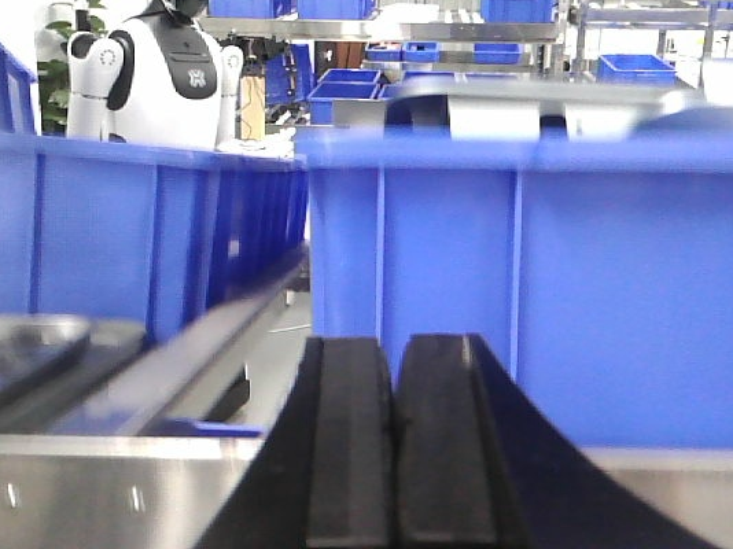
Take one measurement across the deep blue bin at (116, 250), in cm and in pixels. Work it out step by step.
Physical size ≈ 14.6 cm
Opposite edges: (110, 316), (128, 144)
Apparent size = √((128 - 110)² + (316 - 144)²) = 173 px
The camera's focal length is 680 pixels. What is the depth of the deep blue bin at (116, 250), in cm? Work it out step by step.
Distance from the camera = focal length × physical size / apparent size = 680 × 14.6 / 173 = 57.4 cm
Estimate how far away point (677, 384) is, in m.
0.329
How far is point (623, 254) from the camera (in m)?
0.326
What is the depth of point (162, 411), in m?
0.388
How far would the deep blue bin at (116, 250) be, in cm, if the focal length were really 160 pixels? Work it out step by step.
Distance from the camera = focal length × physical size / apparent size = 160 × 14.6 / 173 = 13.5 cm
